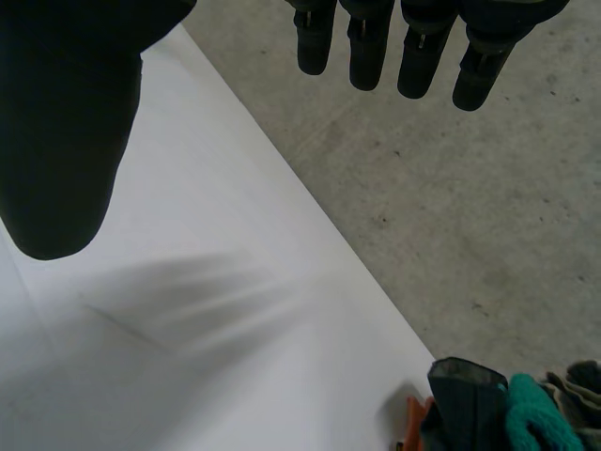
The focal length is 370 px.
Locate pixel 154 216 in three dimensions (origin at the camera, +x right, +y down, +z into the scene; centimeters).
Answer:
(-11.0, -0.5, 28.5)

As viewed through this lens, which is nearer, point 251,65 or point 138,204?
point 138,204

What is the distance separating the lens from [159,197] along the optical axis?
1.004 ft

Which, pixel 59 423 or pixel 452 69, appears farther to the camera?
pixel 452 69

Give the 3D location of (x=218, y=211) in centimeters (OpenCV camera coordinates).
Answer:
(-7.8, -1.1, 36.8)

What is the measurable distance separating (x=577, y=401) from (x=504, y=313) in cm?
28.8

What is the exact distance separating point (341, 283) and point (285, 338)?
20.6cm

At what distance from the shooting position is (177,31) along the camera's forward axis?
0.749 metres

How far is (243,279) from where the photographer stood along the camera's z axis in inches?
12.68

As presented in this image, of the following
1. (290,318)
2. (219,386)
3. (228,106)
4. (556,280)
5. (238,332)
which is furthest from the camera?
(228,106)

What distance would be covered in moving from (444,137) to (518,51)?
163 mm

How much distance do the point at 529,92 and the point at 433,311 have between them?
37.1 cm

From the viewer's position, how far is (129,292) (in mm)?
219

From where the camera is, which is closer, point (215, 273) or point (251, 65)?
point (215, 273)

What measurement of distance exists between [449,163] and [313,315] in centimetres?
37.7

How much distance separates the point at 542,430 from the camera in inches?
9.05

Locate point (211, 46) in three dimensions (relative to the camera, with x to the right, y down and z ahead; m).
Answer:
(-0.186, -0.383, 0.800)

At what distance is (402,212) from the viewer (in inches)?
24.96

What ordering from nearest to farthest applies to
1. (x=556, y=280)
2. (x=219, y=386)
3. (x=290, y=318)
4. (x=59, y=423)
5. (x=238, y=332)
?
(x=59, y=423), (x=219, y=386), (x=238, y=332), (x=290, y=318), (x=556, y=280)

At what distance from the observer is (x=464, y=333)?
594 millimetres

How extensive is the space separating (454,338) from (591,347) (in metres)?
0.180

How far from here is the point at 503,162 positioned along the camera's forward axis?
569 millimetres

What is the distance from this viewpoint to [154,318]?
22.1 centimetres
